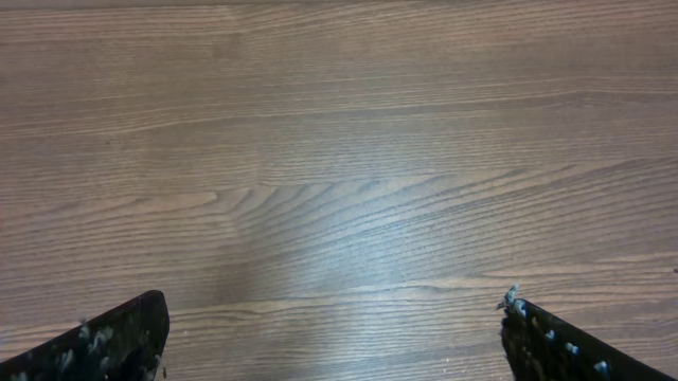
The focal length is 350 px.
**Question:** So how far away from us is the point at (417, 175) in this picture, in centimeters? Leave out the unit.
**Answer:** 41.5

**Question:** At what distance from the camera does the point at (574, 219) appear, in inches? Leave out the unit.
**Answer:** 16.5

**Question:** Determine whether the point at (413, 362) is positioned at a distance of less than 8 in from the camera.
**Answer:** no

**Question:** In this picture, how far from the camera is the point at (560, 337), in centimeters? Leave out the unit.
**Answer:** 7.2

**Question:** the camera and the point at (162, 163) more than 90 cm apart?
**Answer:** no

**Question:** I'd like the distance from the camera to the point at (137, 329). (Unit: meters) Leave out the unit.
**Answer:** 0.081

